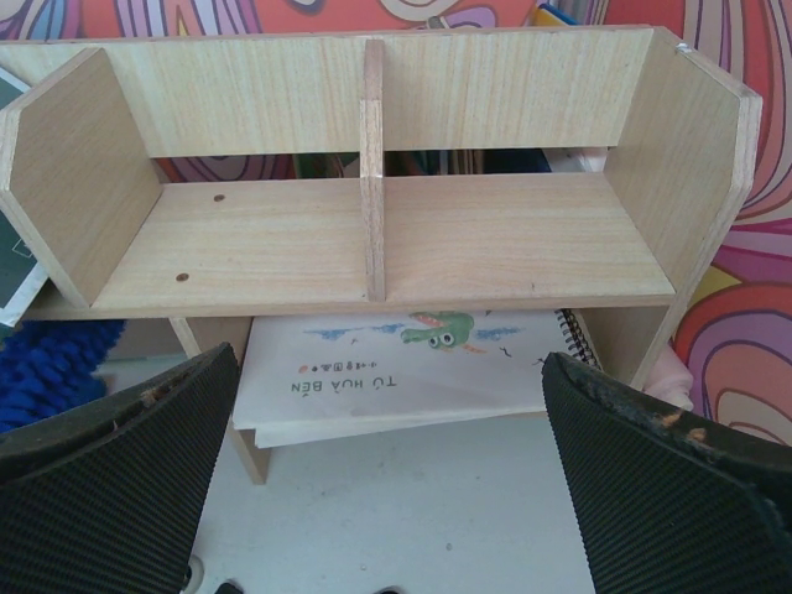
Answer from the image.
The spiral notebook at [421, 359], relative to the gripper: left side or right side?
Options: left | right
right
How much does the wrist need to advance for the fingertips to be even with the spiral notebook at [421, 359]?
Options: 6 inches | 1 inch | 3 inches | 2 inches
6 inches
